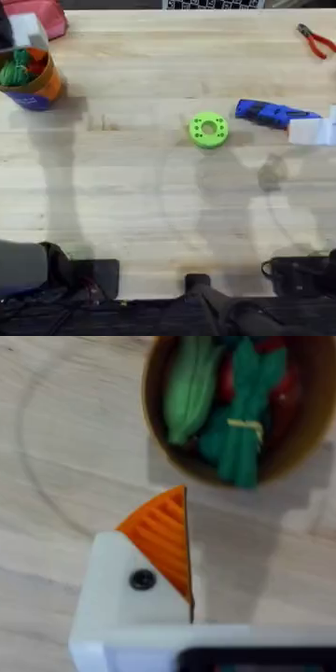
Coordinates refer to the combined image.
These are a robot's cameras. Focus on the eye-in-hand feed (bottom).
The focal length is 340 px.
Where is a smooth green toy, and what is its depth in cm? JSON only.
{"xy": [192, 381], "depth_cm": 27.8}
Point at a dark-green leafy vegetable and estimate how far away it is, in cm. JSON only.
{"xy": [244, 428], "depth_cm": 28.1}
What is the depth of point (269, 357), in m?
0.283
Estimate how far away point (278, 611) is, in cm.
39.0
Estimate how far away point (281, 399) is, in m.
0.321
